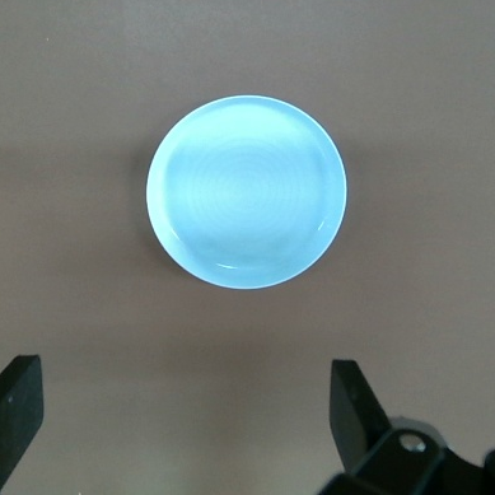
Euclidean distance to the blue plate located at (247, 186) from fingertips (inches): 12.3
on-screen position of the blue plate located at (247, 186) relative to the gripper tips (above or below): above
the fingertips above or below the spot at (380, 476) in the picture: above
